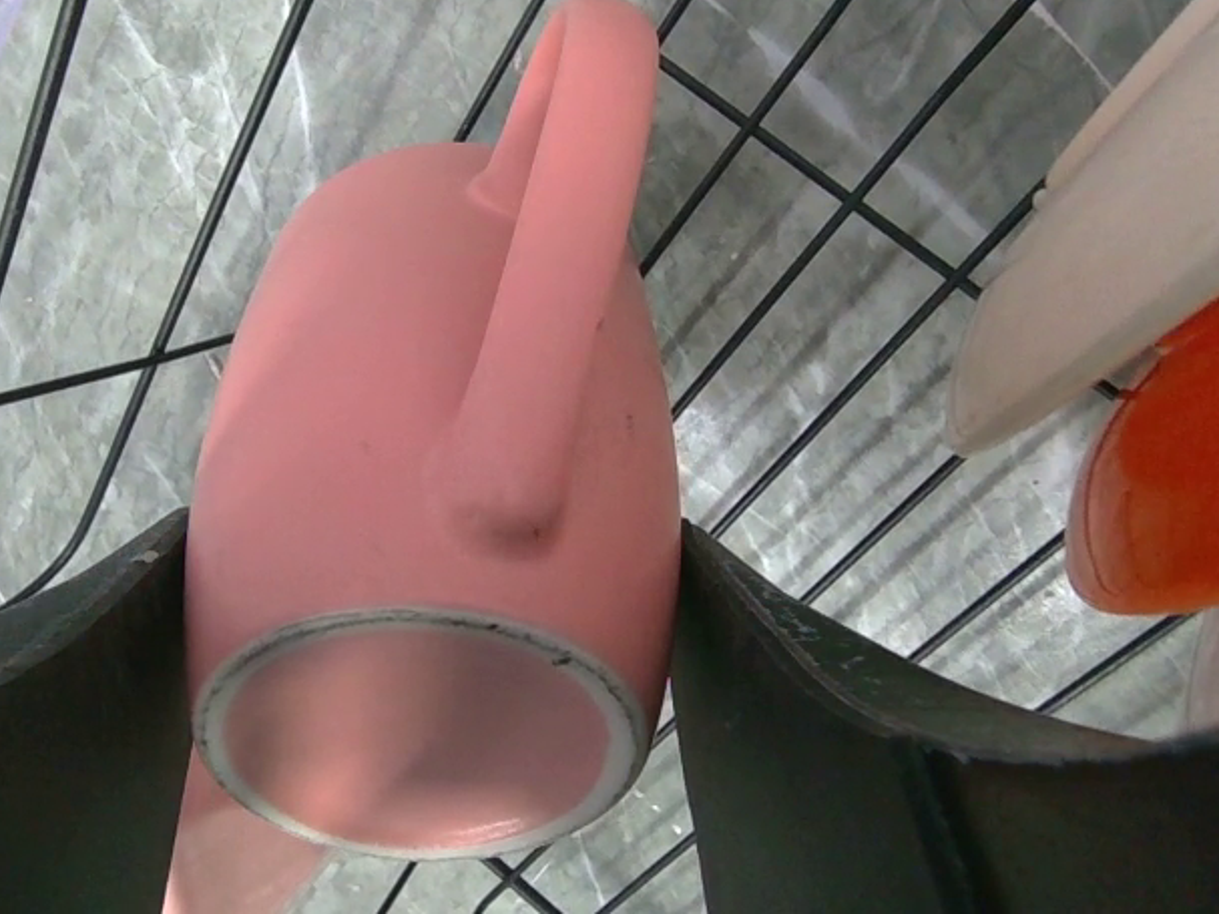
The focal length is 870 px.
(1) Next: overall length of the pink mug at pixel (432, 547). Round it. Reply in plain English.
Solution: A ruler laid along the pink mug at pixel (432, 547) would read about 11 cm.
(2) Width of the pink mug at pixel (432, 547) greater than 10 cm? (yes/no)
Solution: no
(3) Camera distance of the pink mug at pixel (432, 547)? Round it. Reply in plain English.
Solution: The camera depth at the pink mug at pixel (432, 547) is 10 cm.
